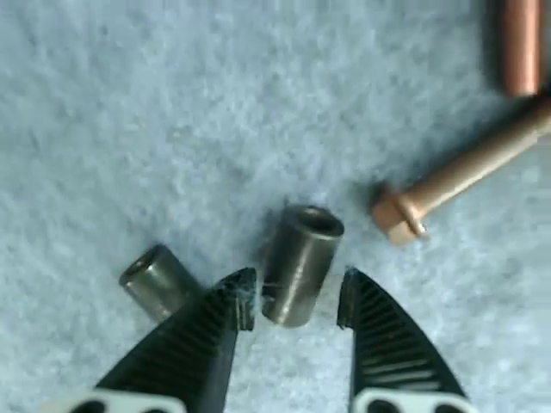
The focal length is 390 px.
1. What is the distance between the camera and the bolt at (457, 177), in millimetres?
It's about 102 millimetres away.
2. is the spot at (193, 287) nearer to camera compared to the spot at (395, 87)
No.
3. Give me the depth of the spot at (182, 285). Measure in millimetres.
It's roughly 120 millimetres from the lens.
